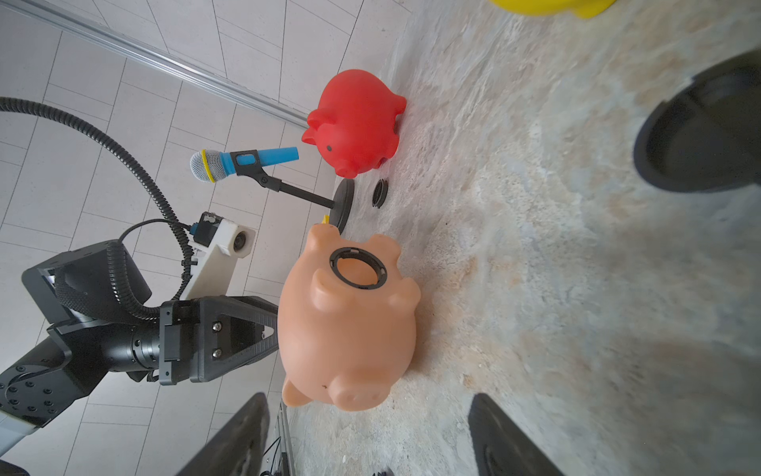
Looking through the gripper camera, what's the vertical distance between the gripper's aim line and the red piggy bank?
3.0 inches up
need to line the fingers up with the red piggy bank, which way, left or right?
left
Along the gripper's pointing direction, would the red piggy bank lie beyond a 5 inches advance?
yep
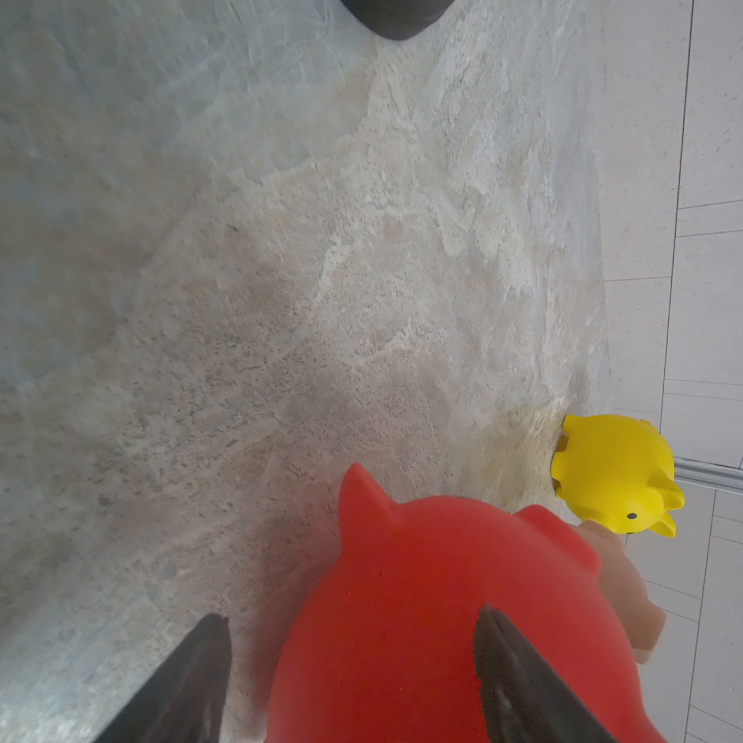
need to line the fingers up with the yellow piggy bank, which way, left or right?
right
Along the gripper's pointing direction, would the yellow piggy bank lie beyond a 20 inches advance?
nope
